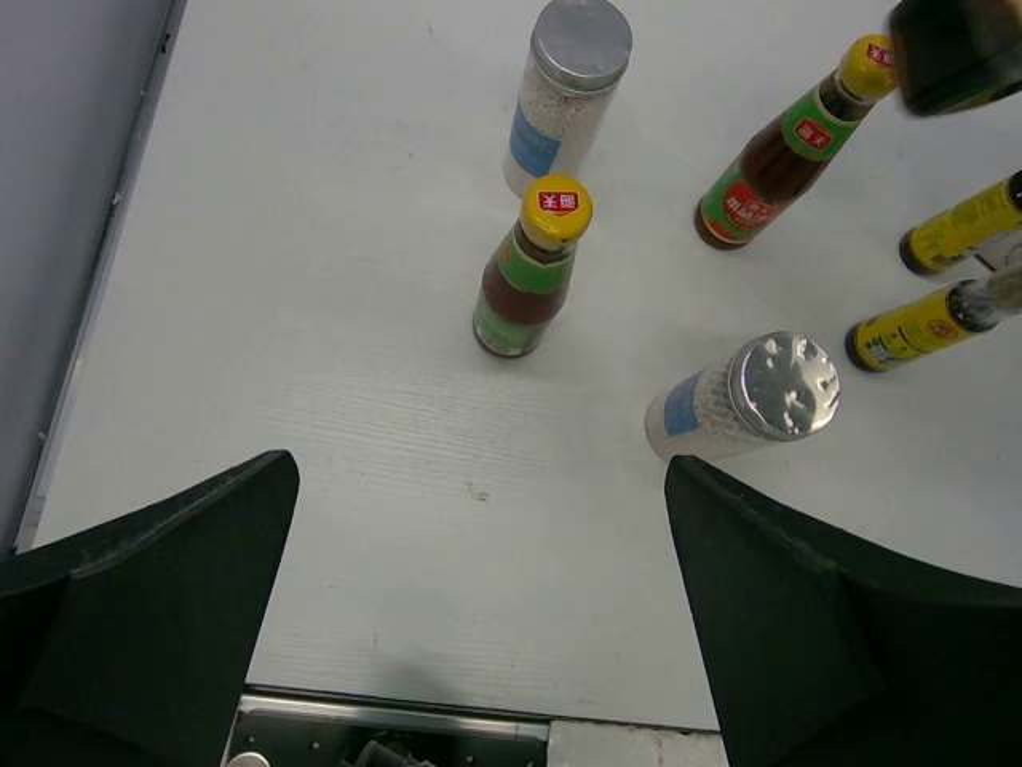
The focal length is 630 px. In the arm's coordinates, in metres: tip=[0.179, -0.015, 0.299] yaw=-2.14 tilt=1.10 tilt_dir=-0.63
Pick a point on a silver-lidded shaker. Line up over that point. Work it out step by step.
Silver-lidded shaker: at (775, 392)
Where the gripper would land: (443, 506)
Gap right in the image: about 0.162 m
Gap up in the image: about 0.054 m
Image right, in the arm's axes = (cos(yaw), sin(yaw)) = (cos(-2.14), sin(-2.14)) = (-0.539, -0.842)
Image up, in the arm's axes = (-sin(yaw), cos(yaw)) = (0.842, -0.539)
Move = gap right * image right + gap up * image up = 0.162 * (-0.539, -0.842) + 0.054 * (0.842, -0.539) = (-0.042, -0.166) m
Target = tip + move = (0.179, -0.015) + (-0.042, -0.166) = (0.137, -0.181) m
Length of the move = sqrt((-0.042)^2 + (-0.166)^2) = 0.171 m
Lined up already (within 0.02 m)? 0.171 >= 0.02, so no
